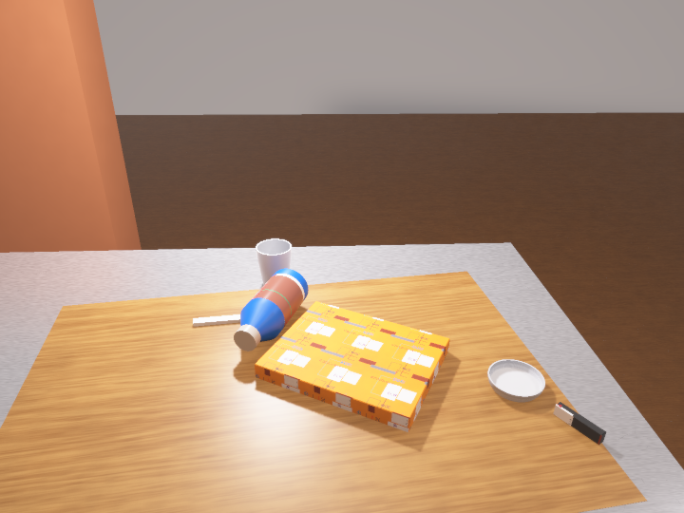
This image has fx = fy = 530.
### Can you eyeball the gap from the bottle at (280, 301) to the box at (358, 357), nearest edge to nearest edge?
0.7 centimetres

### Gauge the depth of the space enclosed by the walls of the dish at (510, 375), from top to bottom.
0.9 centimetres

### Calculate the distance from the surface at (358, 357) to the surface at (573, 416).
23.7 centimetres

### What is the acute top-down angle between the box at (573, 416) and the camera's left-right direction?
54 degrees

